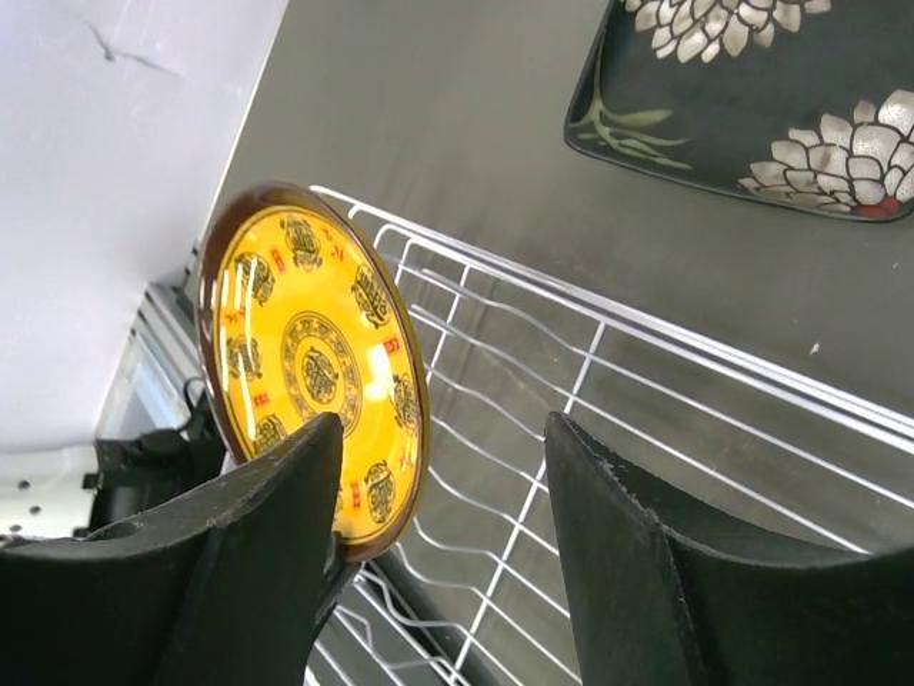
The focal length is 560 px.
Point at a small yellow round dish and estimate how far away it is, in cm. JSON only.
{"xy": [306, 335], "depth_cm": 23.0}
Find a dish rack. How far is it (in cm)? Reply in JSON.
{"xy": [760, 439], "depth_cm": 30.0}
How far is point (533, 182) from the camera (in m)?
0.39
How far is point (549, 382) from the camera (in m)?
0.38
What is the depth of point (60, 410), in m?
0.76
